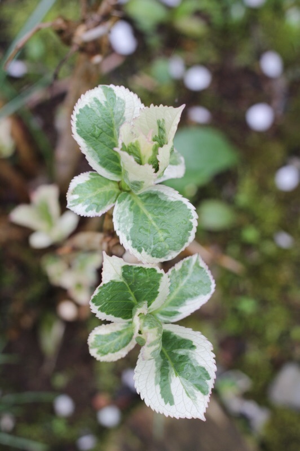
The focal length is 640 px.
| the variegated plant near (150,241) long side | 6 in. |
| measured depth of the variegated plant near (150,241) | 11 in. |
